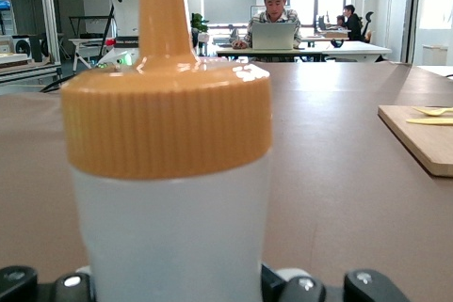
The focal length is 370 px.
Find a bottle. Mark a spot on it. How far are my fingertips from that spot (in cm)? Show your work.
Where the fingertips would meet: pixel (199, 248), depth ≈ 16.4 cm
Bottle: pixel (169, 199), depth ≈ 7.7 cm
Forward = object depth - fingertip depth = 7.7 - 16.4 = -8.7 cm
Right of the fingertips ≈ -0.1 cm
Down from the fingertips ≈ -4.2 cm
Straight-line distance = √(forward² + right² + down²) = √((-8.7)² + (-0.1)² + (-4.2)²) = 9.7 cm
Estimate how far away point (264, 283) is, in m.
0.114
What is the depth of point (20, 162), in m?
0.477
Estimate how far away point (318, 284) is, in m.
0.109
